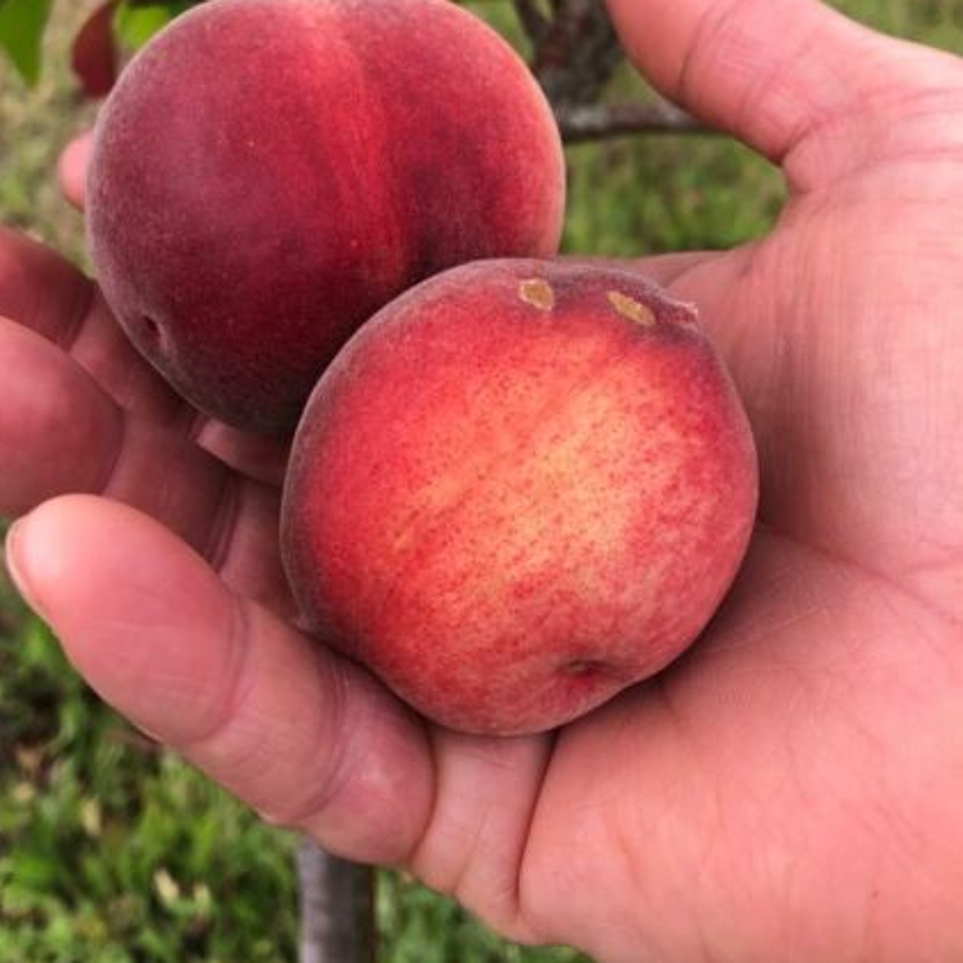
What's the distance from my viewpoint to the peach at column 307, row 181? About 34.6 centimeters
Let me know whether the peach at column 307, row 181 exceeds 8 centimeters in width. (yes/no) No
